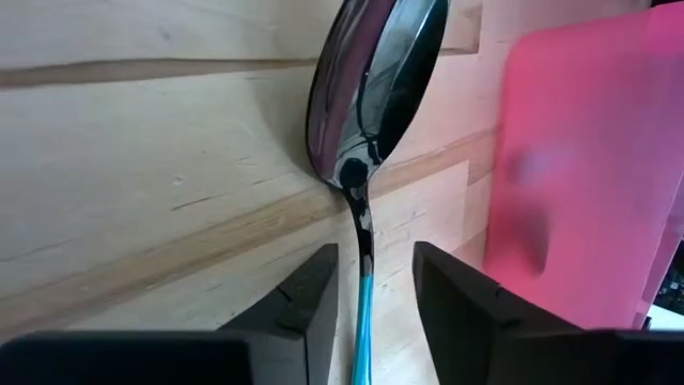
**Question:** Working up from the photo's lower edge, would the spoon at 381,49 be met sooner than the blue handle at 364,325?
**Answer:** No.

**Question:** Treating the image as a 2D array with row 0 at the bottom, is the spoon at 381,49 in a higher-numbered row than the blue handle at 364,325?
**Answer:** Yes.

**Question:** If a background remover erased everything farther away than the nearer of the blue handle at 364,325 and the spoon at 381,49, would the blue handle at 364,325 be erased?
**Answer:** Yes.

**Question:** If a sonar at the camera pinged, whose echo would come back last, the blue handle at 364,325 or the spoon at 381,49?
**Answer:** The blue handle.

